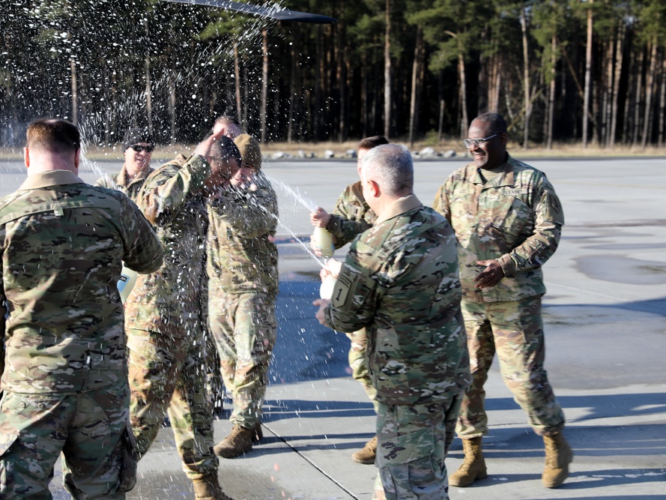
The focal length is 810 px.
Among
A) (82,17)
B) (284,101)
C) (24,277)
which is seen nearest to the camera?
(24,277)

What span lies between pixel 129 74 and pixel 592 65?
145 ft

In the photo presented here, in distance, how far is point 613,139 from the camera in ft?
182

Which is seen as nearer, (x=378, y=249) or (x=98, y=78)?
(x=378, y=249)

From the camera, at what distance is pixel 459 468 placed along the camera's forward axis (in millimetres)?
4391

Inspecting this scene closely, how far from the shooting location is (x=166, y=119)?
31.1m

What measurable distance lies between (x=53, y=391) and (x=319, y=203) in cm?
1428

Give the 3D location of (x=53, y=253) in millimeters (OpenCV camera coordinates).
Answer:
(-992, 13, 2855)

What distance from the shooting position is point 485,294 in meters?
4.40

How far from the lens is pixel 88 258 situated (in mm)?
2915

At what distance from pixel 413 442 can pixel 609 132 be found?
6027 centimetres

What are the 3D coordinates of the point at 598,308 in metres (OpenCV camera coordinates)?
(2.83, 0.62, 8.59)

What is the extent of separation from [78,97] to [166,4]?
19.5 metres

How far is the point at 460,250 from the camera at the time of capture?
14.9 ft

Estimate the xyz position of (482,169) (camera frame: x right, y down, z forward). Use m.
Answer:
(0.85, -0.46, 4.60)

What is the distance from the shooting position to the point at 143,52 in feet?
88.8

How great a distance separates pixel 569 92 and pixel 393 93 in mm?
16603

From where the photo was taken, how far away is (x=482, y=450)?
4.62 meters

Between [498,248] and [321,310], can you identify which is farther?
[498,248]

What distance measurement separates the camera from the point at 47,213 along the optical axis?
2.85m

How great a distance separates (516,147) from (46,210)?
5442 cm

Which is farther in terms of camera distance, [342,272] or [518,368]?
[518,368]

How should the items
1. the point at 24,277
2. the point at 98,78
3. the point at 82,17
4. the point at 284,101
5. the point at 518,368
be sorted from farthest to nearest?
the point at 284,101 → the point at 98,78 → the point at 82,17 → the point at 518,368 → the point at 24,277
